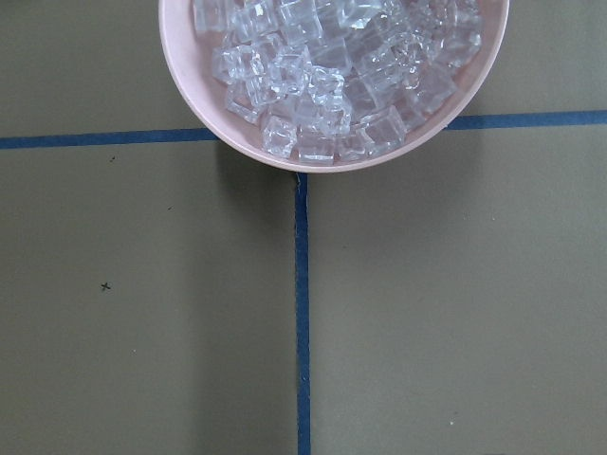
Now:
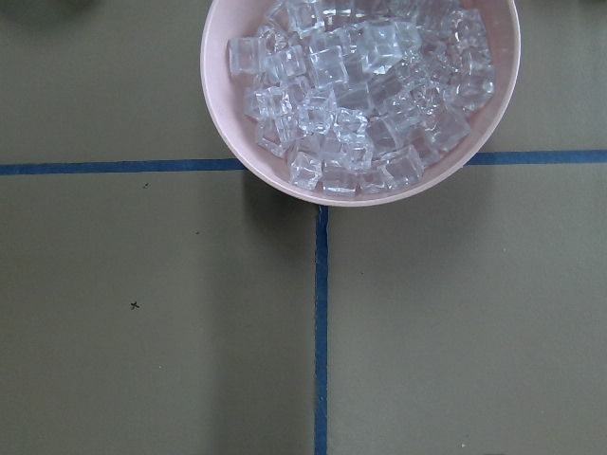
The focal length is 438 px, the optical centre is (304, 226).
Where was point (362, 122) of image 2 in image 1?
[339, 81]
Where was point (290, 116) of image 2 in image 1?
[261, 76]
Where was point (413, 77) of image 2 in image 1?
[394, 30]
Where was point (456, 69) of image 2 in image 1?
[440, 22]
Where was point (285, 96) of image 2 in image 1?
[256, 55]
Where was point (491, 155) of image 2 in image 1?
[479, 119]
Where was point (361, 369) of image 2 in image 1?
[345, 347]
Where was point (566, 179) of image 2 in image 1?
[559, 142]
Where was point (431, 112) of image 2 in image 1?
[413, 70]
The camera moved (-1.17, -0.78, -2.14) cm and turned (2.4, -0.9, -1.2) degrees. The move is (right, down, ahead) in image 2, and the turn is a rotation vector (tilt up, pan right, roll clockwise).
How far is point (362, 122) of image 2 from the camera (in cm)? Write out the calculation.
Match in image 1: (339, 81)
Lens distortion: small
Without the rotation = (339, 81) rotated by (-2.4, 0.9, 1.2) degrees = (348, 102)
Shift in y = 102 - 122 = -20 px
Pixels from centre = 102 - 226 = -124 px
Depth = (focal length * move down - pixels from centre * move ahead) / shift = (438 * (-0.78) - (-124) * (-2.14)) / (-20) = (-341.64 - 265.36) / (-20) = -607 / (-20) = 30.4 cm
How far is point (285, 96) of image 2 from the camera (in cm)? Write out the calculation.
Match in image 1: (256, 55)
Lens distortion: small
Without the rotation = (256, 55) rotated by (-2.4, 0.9, 1.2) degrees = (267, 75)
Shift in y = 75 - 96 = -21 px
Pixels from centre = 75 - 226 = -151 px
Depth = (focal length * move down - pixels from centre * move ahead) / shift = (438 * (-0.78) - (-151) * (-2.14)) / (-21) = (-341.64 - 323.14) / (-21) = -664.78 / (-21) = 31.7 cm
